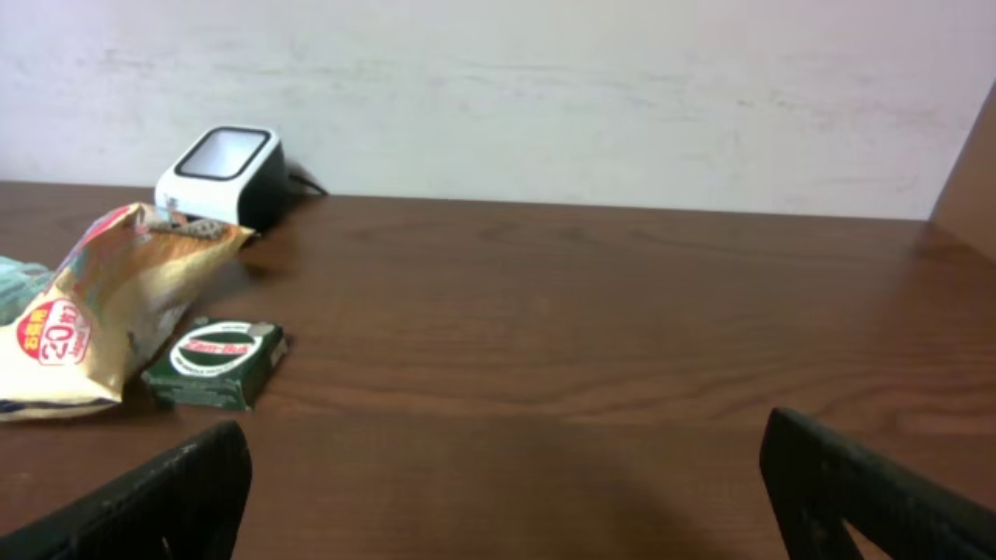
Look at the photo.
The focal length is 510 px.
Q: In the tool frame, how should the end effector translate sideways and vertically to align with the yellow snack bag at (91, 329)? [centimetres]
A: Left 22.8 centimetres; down 7.2 centimetres.
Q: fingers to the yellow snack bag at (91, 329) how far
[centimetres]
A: Roughly 29.4 centimetres.
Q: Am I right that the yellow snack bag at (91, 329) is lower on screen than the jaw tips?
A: No.
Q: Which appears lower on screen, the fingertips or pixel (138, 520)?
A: Pixel (138, 520).
